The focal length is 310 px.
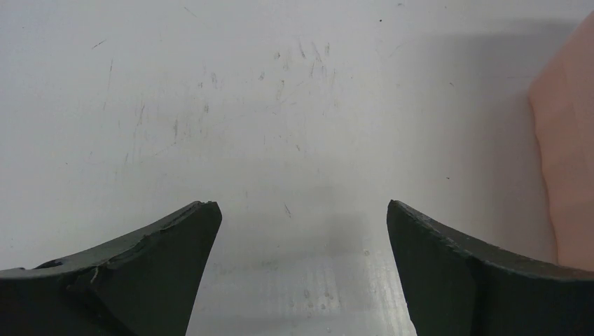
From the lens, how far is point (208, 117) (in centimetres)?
22.0

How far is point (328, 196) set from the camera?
202 millimetres

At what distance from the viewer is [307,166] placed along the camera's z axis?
208mm

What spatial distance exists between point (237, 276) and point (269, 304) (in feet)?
0.09

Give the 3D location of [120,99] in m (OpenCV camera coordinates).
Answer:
(-0.135, -0.053, 0.224)

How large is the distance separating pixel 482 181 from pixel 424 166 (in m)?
0.04

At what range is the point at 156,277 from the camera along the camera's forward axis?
0.09 meters

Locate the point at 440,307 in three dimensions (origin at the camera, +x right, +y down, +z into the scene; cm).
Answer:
(4.2, 4.2, 9.1)

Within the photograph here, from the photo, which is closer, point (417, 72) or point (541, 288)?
point (541, 288)

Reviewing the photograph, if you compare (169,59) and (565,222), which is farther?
(169,59)

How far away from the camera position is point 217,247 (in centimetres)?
19.3

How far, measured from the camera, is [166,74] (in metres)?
0.23

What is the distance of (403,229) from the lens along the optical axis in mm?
126

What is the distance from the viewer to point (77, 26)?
0.801 ft

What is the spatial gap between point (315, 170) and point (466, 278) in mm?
137

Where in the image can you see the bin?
[567,139]

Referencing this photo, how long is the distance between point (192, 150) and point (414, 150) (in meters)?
0.15

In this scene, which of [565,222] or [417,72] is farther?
[417,72]
